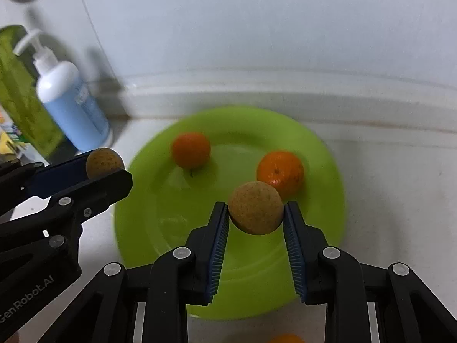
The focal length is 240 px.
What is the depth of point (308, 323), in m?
0.146
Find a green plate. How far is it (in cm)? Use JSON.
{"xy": [168, 202], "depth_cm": 22.1}
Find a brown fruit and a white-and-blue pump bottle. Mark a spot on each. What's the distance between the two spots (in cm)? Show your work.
Brown fruit: at (255, 205), depth ≈ 11.1 cm
White-and-blue pump bottle: at (63, 92), depth ≈ 19.2 cm
Difference in the image plane ≈ 22.7 cm
Depth difference = 19.2 − 11.1 = 8.1 cm
Distance = √(difference in the image plane² + depth difference²) = √(22.7² + 8.1²) = 24.1 cm
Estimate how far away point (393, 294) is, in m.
0.054
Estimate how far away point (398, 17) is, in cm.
17.7
